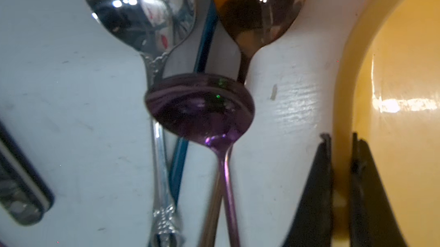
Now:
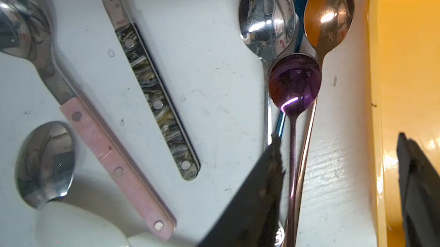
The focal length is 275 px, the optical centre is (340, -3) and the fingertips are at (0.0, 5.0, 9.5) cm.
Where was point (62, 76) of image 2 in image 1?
out of view
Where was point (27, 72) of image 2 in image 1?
out of view
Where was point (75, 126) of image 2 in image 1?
out of view
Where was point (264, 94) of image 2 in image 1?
[150, 113]
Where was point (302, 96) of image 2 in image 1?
[218, 136]
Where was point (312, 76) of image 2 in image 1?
[232, 109]
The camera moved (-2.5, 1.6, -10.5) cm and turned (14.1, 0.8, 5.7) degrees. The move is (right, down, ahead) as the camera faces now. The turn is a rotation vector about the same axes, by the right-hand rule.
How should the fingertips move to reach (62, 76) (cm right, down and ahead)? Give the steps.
Same point in image 1: out of view, so can't triangulate
Depth by eye ≈ 19.2 cm
Right of the camera ≈ -19.5 cm
Down from the camera ≈ 5.2 cm
From the fingertips = (right, down, depth) − fingertips = (-19.5, 5.2, 19.2) − (0.0, 5.0, 9.5) = (-19.5, 0.2, 9.7) cm
Would the fingertips close on that exact spot? no
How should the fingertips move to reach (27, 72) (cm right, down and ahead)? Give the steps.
Same point in image 1: out of view, so can't triangulate
Depth by eye ≈ 19.5 cm
Right of the camera ≈ -22.3 cm
Down from the camera ≈ 5.0 cm
From the fingertips = (right, down, depth) − fingertips = (-22.3, 5.0, 19.5) − (0.0, 5.0, 9.5) = (-22.3, 0.0, 10.0) cm
Would the fingertips close on that exact spot? no
